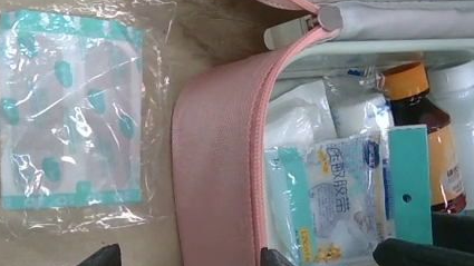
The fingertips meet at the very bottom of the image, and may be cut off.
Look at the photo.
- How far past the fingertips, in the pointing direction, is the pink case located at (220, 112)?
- About 64 mm
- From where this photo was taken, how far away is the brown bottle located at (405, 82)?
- About 262 mm
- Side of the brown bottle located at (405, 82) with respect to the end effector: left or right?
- Right
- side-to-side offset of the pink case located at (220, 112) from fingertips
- Right 11 mm
